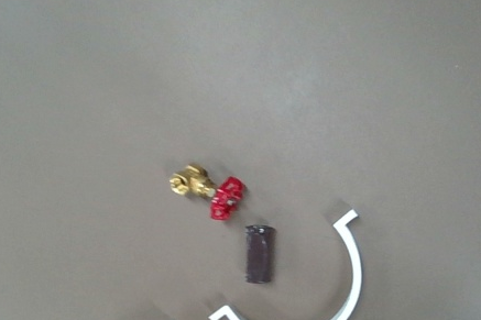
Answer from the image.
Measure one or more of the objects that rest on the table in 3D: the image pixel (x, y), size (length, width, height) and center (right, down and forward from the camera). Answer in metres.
- brass valve with red knob: [225, 198], [0.077, 0.046, 0.046], [-0.037, 0.031, 0.474] m
- dark cylindrical capacitor: [260, 239], [0.063, 0.028, 0.025], [0.023, 0.103, 0.464] m

